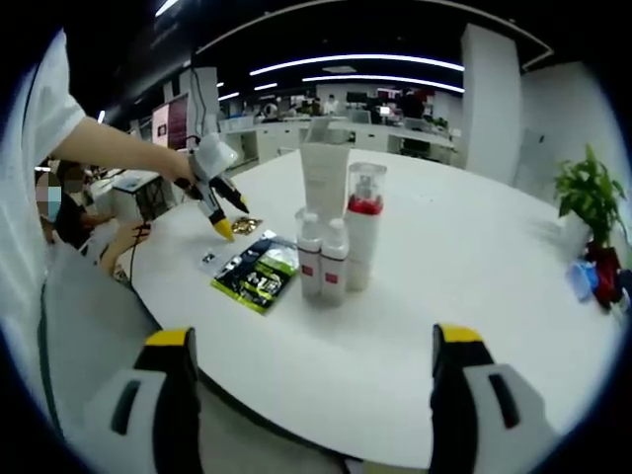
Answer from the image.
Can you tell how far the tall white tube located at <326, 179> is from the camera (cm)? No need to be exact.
I'd say 22 cm.
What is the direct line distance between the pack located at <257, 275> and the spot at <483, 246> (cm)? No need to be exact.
It comes to 45 cm.
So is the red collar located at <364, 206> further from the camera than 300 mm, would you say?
No
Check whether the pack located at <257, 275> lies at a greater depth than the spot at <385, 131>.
No
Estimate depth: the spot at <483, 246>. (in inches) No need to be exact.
It's 13 in away.
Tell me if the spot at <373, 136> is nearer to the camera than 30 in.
No
